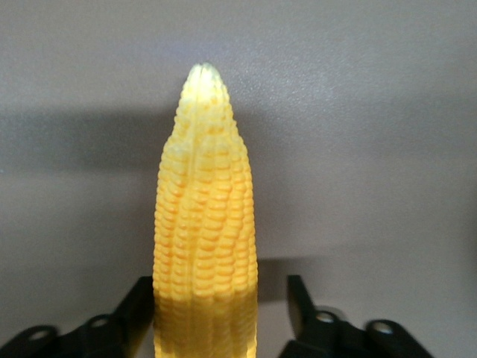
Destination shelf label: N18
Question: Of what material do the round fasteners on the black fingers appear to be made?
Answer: The fasteners appear to be made of metal.

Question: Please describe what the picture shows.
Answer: The picture shows a yellow ear of corn positioned between two black gripper fingers in front of a plain grey surface.

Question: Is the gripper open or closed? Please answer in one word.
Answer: Open

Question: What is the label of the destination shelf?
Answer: The destination shelf label is N18.

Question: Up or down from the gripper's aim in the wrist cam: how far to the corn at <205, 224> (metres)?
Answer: up by 0.047 m

